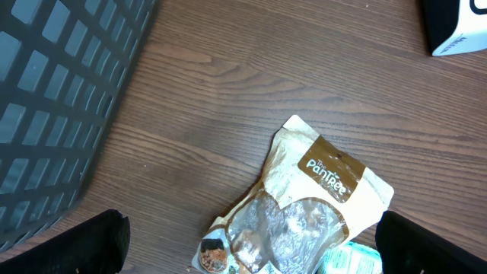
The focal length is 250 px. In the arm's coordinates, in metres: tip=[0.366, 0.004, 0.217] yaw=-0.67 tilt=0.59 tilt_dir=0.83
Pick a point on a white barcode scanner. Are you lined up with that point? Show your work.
White barcode scanner: at (455, 17)
Going straight down, the gripper lands at: (235, 186)
Error right in the picture ≈ 0.261 m
Error up in the picture ≈ 0.203 m
Picture right, in the arm's axes = (cos(yaw), sin(yaw)) = (cos(-0.67), sin(-0.67)) = (0.784, -0.621)
Picture up, in the arm's axes = (-sin(yaw), cos(yaw)) = (0.621, 0.784)
Move = error right × picture right + error up × picture up = 0.261 × (0.784, -0.621) + 0.203 × (0.621, 0.784) = (0.331, -0.003) m
Target = tip + move = (0.366, 0.004) + (0.331, -0.003) = (0.697, 0.001) m
Distance to move = √(0.331² + (-0.003)²) = 0.331 m
Lined up (within 0.02 m)? 0.331 ≥ 0.02, so no
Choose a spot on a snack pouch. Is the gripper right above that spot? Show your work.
Snack pouch: at (318, 197)
Going straight down, the gripper lands at: (235, 186)
Error right in the picture ≈ 0.096 m
Error up in the picture ≈ -0.010 m
Picture right, in the arm's axes = (cos(yaw), sin(yaw)) = (cos(-0.67), sin(-0.67)) = (0.784, -0.621)
Picture up, in the arm's axes = (-sin(yaw), cos(yaw)) = (0.621, 0.784)
Move = error right × picture right + error up × picture up = 0.096 × (0.784, -0.621) + (-0.010) × (0.621, 0.784) = (0.069, -0.067) m
Target = tip + move = (0.366, 0.004) + (0.069, -0.067) = (0.435, -0.063) m
Distance to move = √(0.069² + (-0.067)²) = 0.096 m
Lined up (within 0.02 m)? 0.096 ≥ 0.02, so no
